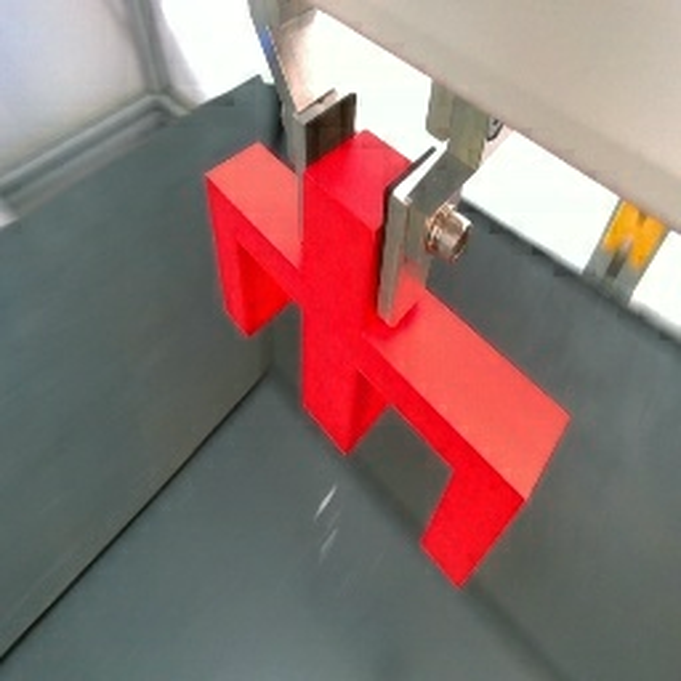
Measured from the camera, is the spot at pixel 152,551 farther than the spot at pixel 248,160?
Yep

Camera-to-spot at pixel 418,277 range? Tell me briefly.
The camera is 0.134 m from the spot at pixel 418,277.

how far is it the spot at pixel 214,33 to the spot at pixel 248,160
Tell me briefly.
About 0.552 m.

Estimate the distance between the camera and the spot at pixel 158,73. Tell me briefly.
Around 0.765 m.

